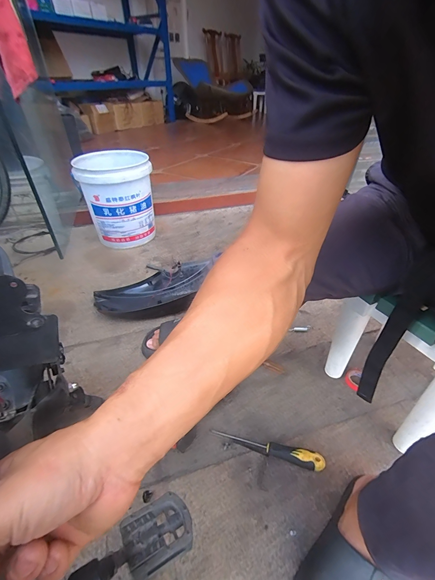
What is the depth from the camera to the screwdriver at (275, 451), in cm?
56.6
